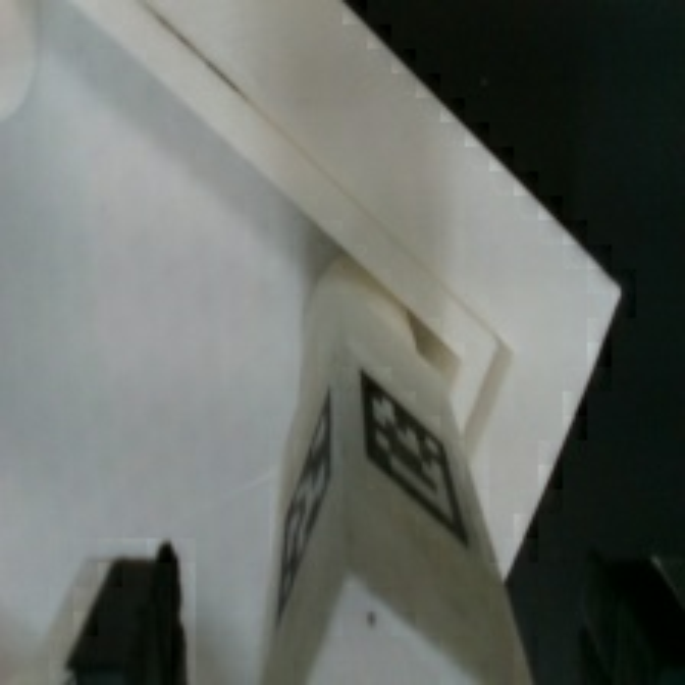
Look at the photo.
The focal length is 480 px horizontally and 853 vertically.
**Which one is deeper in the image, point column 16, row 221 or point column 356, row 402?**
point column 16, row 221

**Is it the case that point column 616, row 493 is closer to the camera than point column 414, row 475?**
No.

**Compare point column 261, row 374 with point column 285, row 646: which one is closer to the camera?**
point column 285, row 646

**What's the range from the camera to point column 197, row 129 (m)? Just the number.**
0.138

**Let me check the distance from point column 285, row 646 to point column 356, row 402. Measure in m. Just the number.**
0.027

